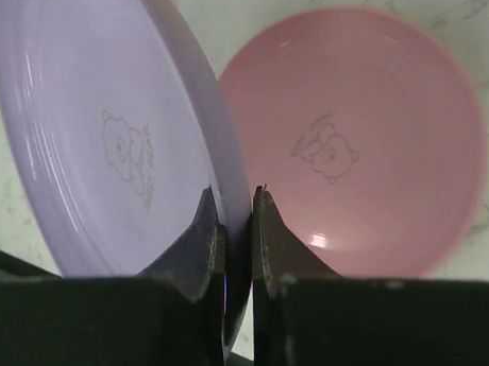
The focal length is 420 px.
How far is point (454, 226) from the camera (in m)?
0.243
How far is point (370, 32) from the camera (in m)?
0.275
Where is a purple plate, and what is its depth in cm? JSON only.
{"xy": [119, 128], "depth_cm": 19.0}
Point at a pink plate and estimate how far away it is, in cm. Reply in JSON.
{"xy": [356, 114], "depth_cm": 29.6}
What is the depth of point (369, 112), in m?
0.292
